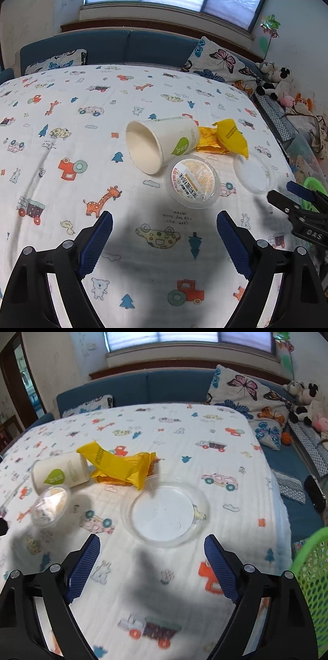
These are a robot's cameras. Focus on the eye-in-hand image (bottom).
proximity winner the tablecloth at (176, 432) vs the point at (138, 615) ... the point at (138, 615)
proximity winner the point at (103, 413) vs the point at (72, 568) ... the point at (72, 568)
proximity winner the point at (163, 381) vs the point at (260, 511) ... the point at (260, 511)
